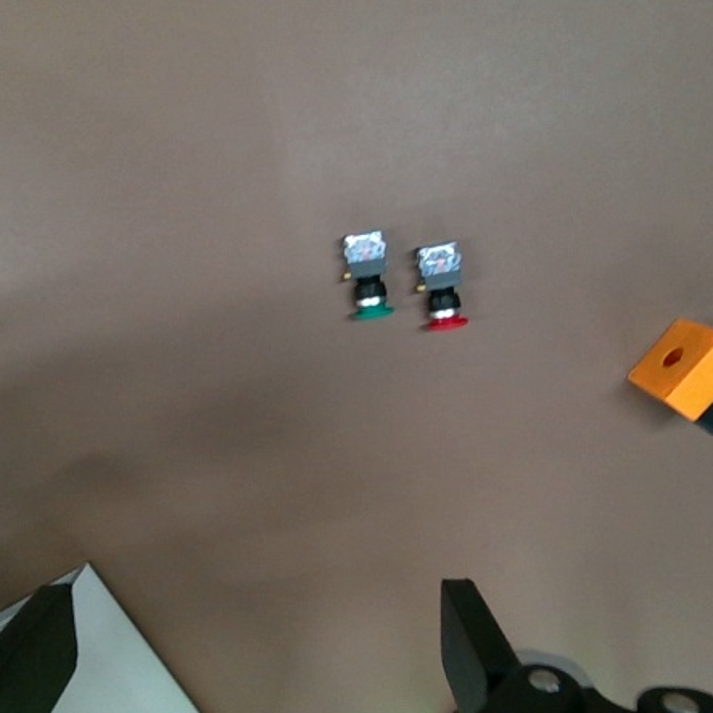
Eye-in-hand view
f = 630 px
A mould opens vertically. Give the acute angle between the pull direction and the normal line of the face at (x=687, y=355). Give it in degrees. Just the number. 89
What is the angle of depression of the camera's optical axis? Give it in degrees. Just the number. 76
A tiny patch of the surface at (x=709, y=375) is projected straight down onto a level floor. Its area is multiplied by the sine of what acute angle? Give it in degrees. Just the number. 87
